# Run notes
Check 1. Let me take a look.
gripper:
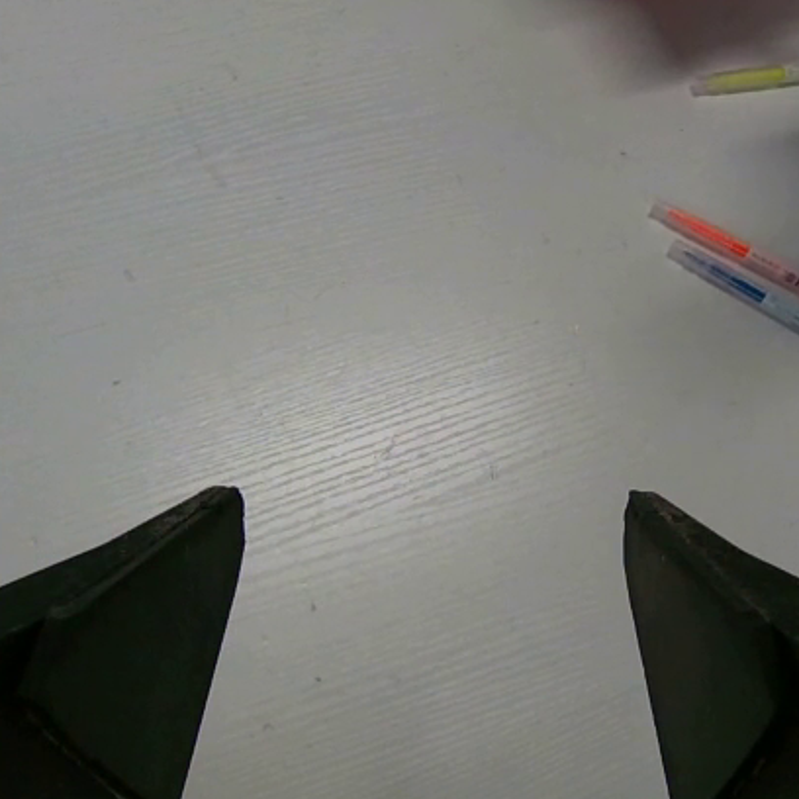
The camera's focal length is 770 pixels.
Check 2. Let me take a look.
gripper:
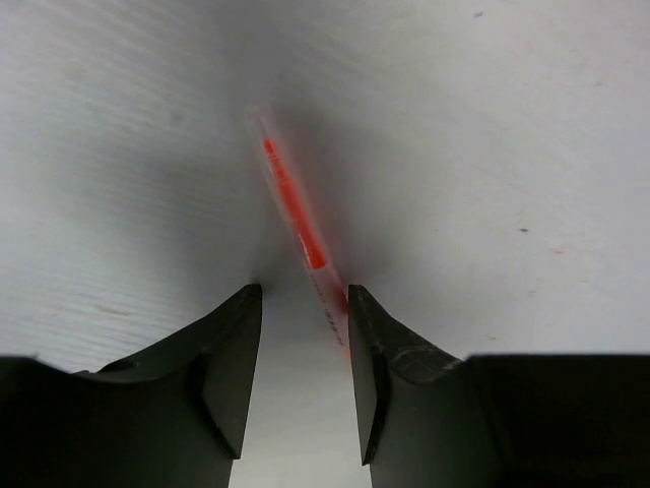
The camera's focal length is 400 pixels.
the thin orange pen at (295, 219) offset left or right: 0.2 cm to the left.
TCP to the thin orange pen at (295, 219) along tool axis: 0.8 cm.
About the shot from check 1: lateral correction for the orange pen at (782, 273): 17.2 cm to the right.
